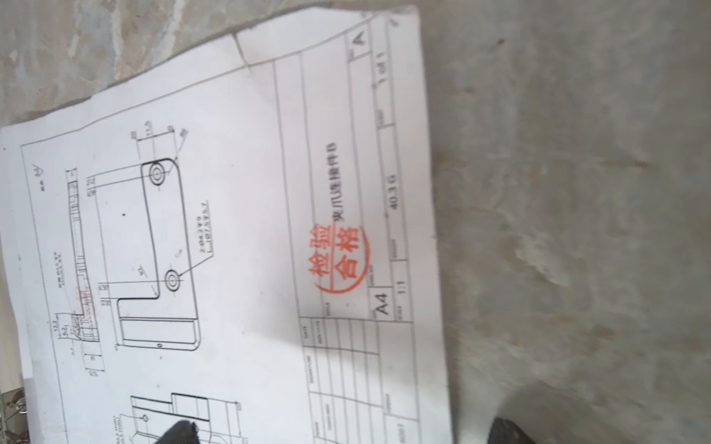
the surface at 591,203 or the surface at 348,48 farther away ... surface at 348,48
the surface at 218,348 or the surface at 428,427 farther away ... surface at 218,348
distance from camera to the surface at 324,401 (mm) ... 118
